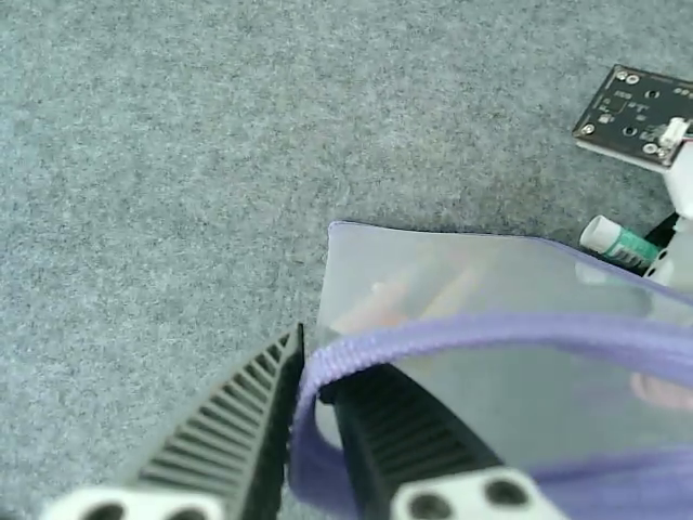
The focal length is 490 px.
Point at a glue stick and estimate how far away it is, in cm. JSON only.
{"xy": [604, 237], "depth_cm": 28.4}
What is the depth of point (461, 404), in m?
0.255
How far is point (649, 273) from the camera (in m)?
0.272
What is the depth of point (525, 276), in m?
0.268
